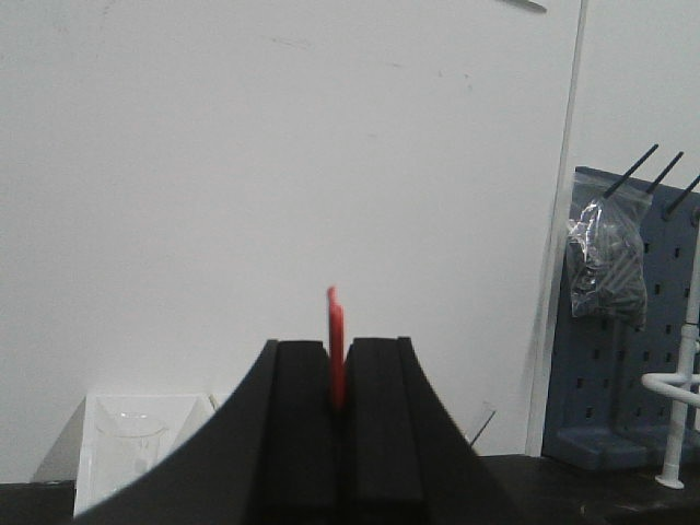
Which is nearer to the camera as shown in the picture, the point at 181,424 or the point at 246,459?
the point at 246,459

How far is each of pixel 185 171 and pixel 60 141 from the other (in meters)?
0.16

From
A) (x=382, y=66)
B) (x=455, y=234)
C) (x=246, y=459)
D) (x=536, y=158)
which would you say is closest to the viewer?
(x=246, y=459)

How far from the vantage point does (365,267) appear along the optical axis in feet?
2.89

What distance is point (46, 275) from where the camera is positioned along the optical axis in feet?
2.28

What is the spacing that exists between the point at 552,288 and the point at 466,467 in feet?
3.38

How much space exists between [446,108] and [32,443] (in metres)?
0.79

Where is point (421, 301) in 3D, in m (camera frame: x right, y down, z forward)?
(0.148, 0.105, 0.929)

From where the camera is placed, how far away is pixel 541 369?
40.79 inches

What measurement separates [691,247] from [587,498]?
614 millimetres

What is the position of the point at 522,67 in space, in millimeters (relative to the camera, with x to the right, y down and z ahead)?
(341, -316, 993)

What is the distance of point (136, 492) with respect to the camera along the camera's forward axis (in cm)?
6.9

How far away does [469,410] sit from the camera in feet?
3.23

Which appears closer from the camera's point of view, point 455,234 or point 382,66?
point 382,66

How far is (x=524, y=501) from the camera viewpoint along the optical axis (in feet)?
2.73

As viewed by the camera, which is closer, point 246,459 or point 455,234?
point 246,459

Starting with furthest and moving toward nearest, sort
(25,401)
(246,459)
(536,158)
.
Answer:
(536,158) → (25,401) → (246,459)

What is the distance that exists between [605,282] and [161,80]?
0.81 metres

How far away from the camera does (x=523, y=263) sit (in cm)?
101.9

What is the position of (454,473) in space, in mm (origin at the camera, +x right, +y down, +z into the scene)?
(17, 33, 78)

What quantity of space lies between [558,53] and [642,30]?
23.4 cm

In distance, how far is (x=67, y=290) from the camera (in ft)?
2.31

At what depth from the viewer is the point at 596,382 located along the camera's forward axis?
106.9 centimetres
